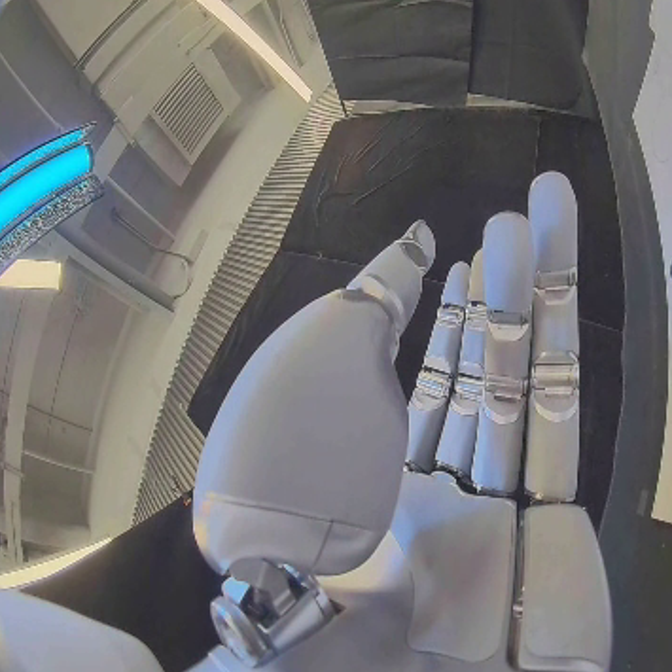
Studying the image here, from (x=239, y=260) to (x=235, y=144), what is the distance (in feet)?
3.065

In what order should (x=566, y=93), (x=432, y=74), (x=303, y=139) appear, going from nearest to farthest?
(x=566, y=93) < (x=432, y=74) < (x=303, y=139)

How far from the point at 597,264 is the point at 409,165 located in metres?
0.732

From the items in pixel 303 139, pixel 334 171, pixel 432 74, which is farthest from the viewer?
pixel 303 139

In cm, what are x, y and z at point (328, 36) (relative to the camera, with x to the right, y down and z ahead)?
(-8.6, -106.8, 85.8)

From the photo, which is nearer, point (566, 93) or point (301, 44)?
point (566, 93)

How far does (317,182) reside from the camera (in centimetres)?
116.0

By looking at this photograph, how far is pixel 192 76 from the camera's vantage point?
4.544 ft

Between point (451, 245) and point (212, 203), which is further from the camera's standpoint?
point (212, 203)

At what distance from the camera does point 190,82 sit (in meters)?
1.391

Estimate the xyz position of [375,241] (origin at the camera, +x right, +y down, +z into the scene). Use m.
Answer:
(0.139, -0.273, 0.893)

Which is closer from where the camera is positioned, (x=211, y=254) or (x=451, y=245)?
(x=451, y=245)

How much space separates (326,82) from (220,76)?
0.864 metres

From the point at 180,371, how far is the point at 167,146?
1.264 m

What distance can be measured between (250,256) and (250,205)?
1.104ft

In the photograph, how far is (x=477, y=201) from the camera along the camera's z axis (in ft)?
2.346

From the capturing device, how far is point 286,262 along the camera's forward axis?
1.107 m

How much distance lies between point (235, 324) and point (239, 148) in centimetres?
119.9

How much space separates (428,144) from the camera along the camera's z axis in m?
0.874

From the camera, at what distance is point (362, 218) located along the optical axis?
0.950 meters

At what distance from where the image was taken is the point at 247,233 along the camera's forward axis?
1394mm

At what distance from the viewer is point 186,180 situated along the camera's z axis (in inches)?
67.72

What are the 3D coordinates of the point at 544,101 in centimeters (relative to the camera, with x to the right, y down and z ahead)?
(78.3, -74.6, 61.5)
